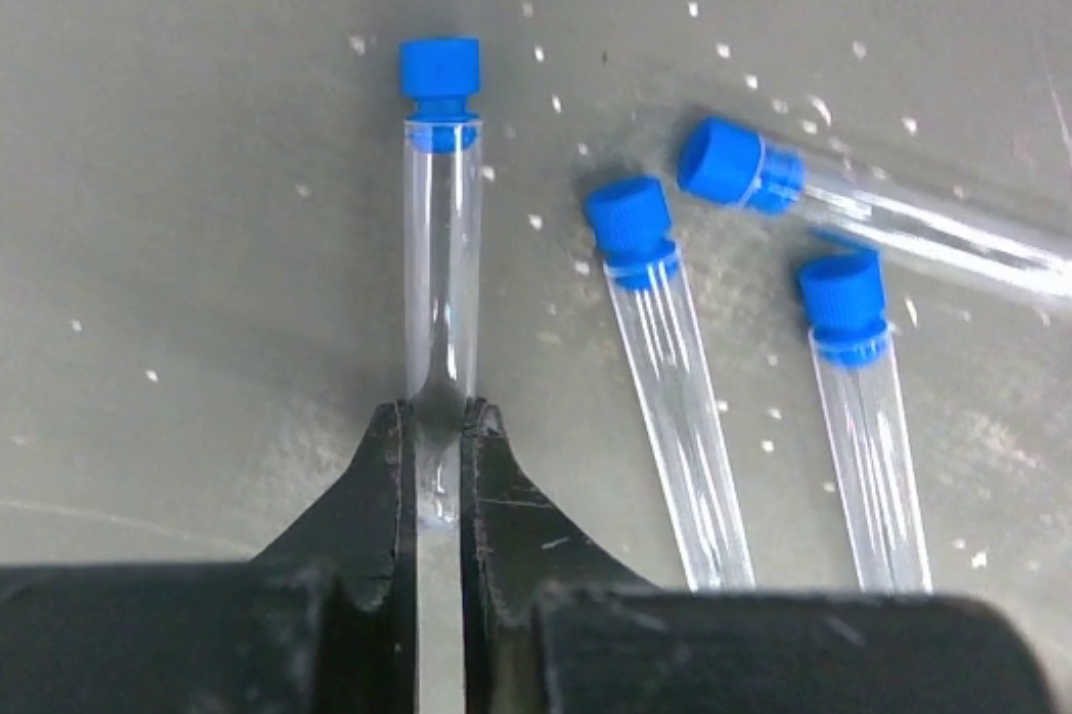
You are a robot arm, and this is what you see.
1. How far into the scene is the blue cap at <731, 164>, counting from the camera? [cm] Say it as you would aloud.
Thirteen centimetres
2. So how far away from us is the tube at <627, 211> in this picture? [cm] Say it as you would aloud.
Thirteen centimetres
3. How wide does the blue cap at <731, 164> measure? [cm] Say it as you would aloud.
One centimetre
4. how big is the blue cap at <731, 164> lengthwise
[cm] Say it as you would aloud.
Two centimetres
